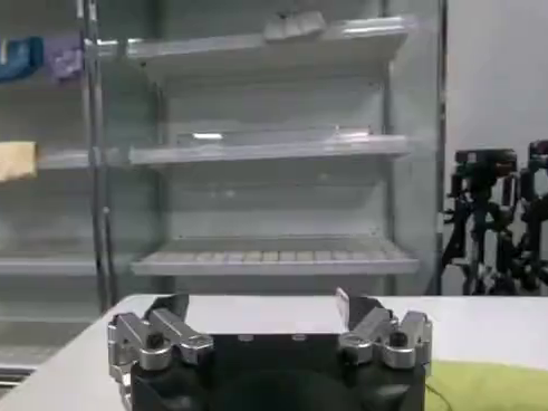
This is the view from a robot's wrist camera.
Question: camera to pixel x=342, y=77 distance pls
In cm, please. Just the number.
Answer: 149

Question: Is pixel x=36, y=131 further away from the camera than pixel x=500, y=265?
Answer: Yes.

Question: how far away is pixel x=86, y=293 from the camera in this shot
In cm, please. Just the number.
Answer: 152

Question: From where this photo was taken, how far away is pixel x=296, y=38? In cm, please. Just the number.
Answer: 112

